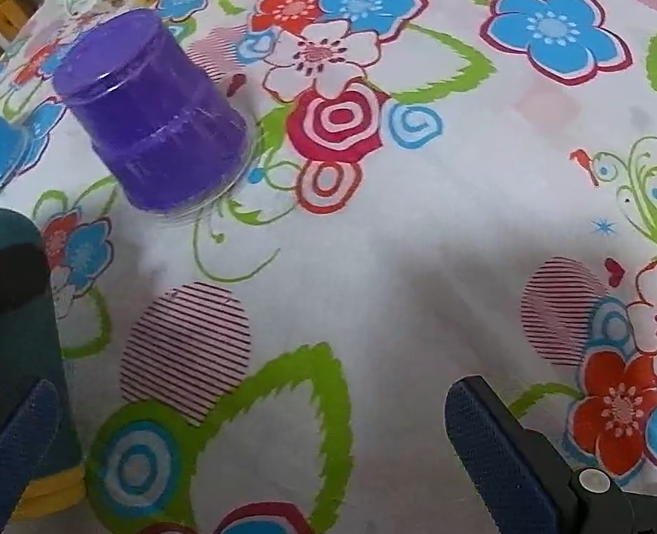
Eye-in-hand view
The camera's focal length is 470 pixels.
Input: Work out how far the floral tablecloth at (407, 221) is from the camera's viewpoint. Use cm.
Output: 17.5
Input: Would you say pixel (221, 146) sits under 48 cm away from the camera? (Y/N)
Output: Y
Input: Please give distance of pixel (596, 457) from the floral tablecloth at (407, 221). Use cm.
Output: 10.9
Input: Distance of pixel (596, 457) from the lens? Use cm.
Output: 11.7
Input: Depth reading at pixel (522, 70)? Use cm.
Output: 19.5
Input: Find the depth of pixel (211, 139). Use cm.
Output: 18.8
